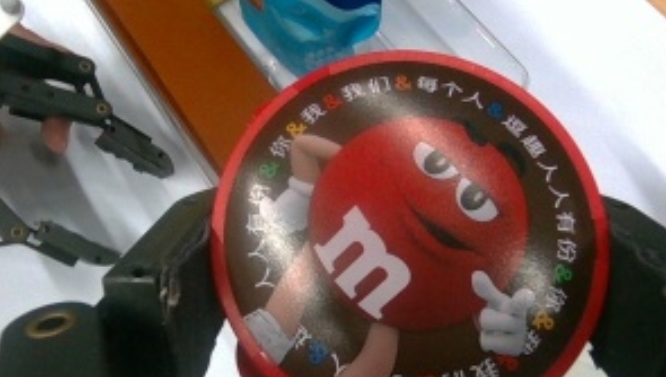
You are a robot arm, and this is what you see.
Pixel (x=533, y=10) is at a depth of 0.350 m.
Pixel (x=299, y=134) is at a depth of 0.086 m.
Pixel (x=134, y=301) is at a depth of 0.067 m.
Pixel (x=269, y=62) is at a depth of 0.322 m.
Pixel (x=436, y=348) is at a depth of 0.078 m.
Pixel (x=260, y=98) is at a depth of 0.245 m.
